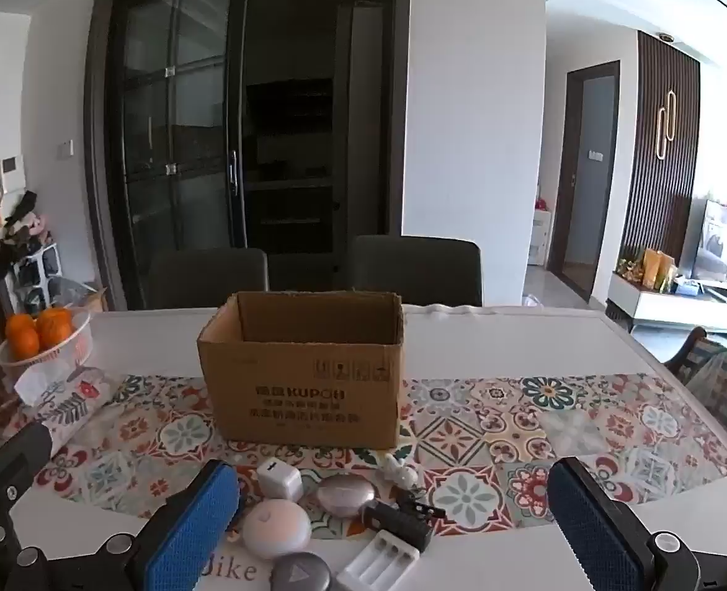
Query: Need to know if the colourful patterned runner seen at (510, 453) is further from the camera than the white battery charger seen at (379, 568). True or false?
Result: true
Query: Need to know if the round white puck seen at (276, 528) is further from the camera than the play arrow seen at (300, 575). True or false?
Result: true
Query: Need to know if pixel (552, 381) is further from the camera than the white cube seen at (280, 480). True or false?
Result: true
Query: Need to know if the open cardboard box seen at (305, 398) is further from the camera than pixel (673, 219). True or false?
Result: false
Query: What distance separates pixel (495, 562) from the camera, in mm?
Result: 290
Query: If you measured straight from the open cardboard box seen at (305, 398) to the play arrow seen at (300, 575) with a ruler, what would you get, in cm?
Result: 20.0
